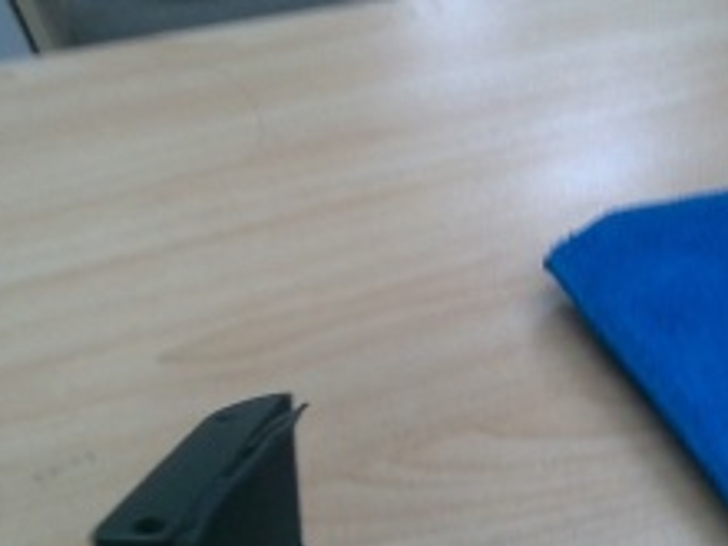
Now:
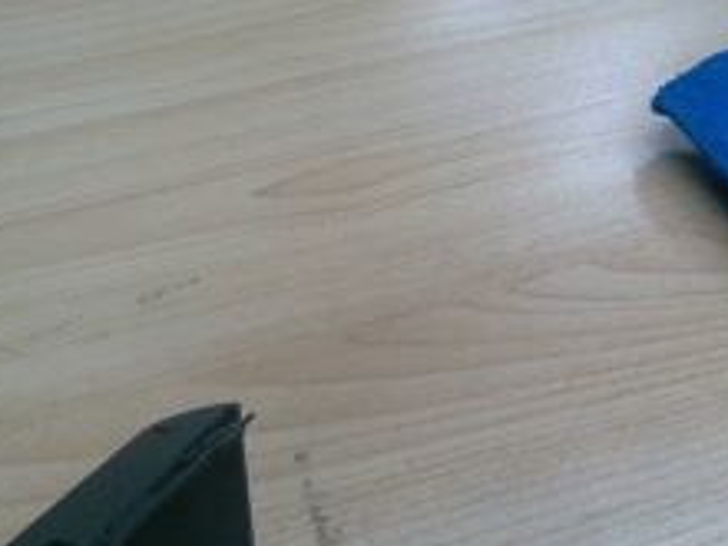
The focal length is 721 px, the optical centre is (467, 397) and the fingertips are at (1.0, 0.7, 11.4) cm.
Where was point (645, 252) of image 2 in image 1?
[531, 416]
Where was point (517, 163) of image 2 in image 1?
[415, 322]
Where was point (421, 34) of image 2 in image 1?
[340, 183]
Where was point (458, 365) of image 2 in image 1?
[337, 545]
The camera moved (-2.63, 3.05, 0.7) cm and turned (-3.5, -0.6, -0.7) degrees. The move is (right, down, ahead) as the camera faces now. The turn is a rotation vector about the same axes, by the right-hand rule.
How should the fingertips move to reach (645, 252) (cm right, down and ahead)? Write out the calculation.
Same point in image 1: (531, 416)
Lens distortion: small
With the camera's turn undone = (531, 416) rotated by (3.5, 0.6, 0.7) degrees = (539, 373)
Shift in y = 373 - 252 = 121 px
Pixels from centre = 373 - 397 = -24 px
Depth = (focal length × move down - pixels from centre × move ahead) / shift = (721 × 3.05 - (-24) × 0.7) / 121 = (2199.05 - (-16.8)) / 121 = 2215.85 / 121 = 18.3 cm
Right of the camera = (x - centre x) × depth / focal length = (645 - 467) × 18.3 / 721 = 4.5 cm
Down from the camera = (y - centre y) × depth / focal length = (252 - 397) × 18.3 / 721 = -3.7 cm
From the fingertips = (right, down, depth) - fingertips = (4.5, -3.7, 18.3) - (1.0, 0.7, 11.4) = (3.5, -4.4, 6.9) cm
Between the fingers? no
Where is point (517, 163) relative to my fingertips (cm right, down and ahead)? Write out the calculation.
Same point in image 1: (415, 322)
Lens distortion: small
With the camera's turn undone = (415, 322) rotated by (3.5, 0.6, 0.7) degrees = (423, 277)
Shift in y = 277 - 163 = 114 px
Pixels from centre = 277 - 397 = -120 px
Depth = (focal length × move down - pixels from centre × move ahead) / shift = (721 × 3.05 - (-120) × 0.7) / 114 = (2199.05 - (-84)) / 114 = 2283.05 / 114 = 20.0 cm
Right of the camera = (x - centre x) × depth / focal length = (517 - 467) × 20.0 / 721 = 1.4 cm
Down from the camera = (y - centre y) × depth / focal length = (163 - 397) × 20.0 / 721 = -6.5 cm
From the fingertips = (right, down, depth) - fingertips = (1.4, -6.5, 20.0) - (1.0, 0.7, 11.4) = (0.4, -7.2, 8.6) cm
Between the fingers? no
